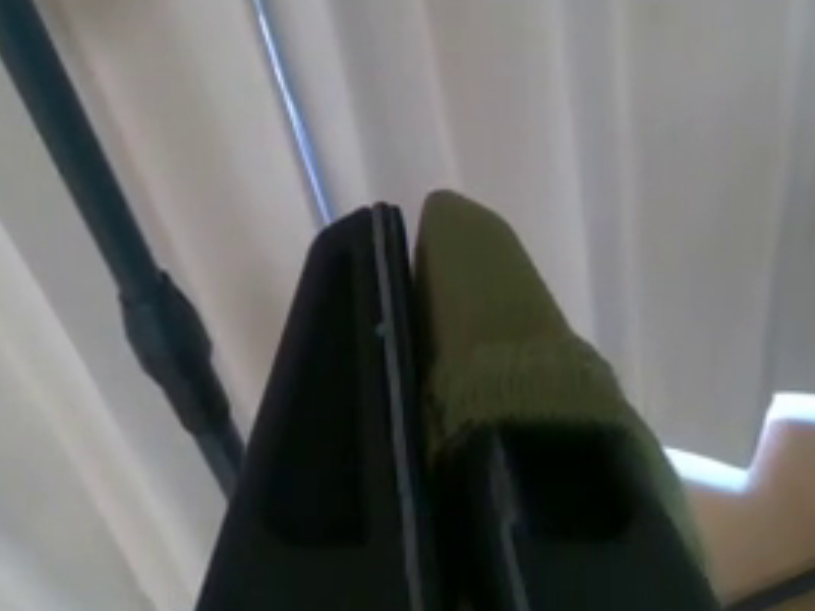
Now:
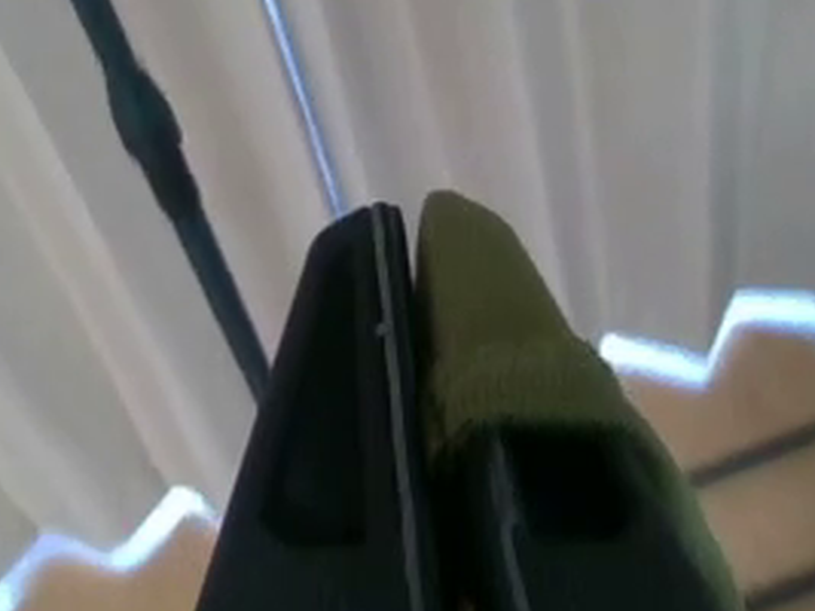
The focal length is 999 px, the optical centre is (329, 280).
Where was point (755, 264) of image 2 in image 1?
[802, 365]
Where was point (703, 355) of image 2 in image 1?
[747, 460]
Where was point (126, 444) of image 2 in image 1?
[113, 574]
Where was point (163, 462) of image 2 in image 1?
[154, 589]
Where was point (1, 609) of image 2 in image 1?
out of view
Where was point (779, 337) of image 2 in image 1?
out of view
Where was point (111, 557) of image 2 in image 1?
out of view
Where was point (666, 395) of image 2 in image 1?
[704, 504]
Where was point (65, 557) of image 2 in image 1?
out of view
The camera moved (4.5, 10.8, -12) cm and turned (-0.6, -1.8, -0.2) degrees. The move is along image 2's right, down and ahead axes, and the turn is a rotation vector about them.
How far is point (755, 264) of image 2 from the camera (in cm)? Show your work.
Match in image 1: (802, 365)
Lens distortion: small
Corrected for the turn = (802, 365) rotated by (0.6, 1.8, 0.2) degrees = (840, 357)
Shift in y = 357 - 264 = 93 px
Pixels from centre = 357 - 280 = 77 px
Depth = (focal length * move down - pixels from centre * move ahead) / shift = (999 * 10.8 - 77 * (-12)) / 93 = (10789.2 - (-924)) / 93 = 11713.2 / 93 = 125.9 cm
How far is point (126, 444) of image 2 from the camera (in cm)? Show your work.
Match in image 1: (113, 574)
Lens distortion: small
Corrected for the turn = (113, 574) rotated by (0.6, 1.8, 0.2) degrees = (145, 560)
Shift in y = 560 - 444 = 116 px
Pixels from centre = 560 - 280 = 280 px
Depth = (focal length * move down - pixels from centre * move ahead) / shift = (999 * 10.8 - 280 * (-12)) / 116 = (10789.2 - (-3360)) / 116 = 14149.2 / 116 = 122.0 cm
